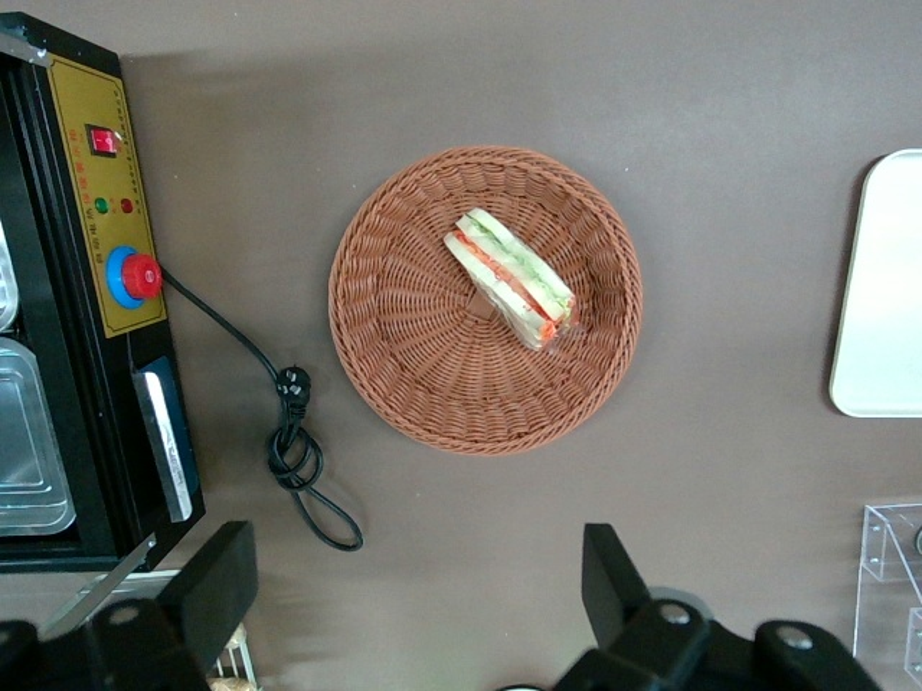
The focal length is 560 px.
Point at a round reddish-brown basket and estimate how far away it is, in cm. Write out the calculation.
Location: (418, 347)
Opposite edges: (329, 300), (641, 300)
Span in pixels = 641 - 329 = 312 px
Real span ~ 29.1 cm
Depth = focal length * real span / span in pixels = 560 * 29.1 / 312 = 52.2 cm
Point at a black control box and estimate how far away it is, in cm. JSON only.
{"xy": [100, 245], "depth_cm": 48.1}
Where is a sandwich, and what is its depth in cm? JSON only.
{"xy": [510, 278], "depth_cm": 47.1}
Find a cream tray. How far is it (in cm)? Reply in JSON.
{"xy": [883, 288], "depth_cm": 55.1}
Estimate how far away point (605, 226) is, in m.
0.497
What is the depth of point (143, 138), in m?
0.549
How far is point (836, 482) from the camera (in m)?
0.611
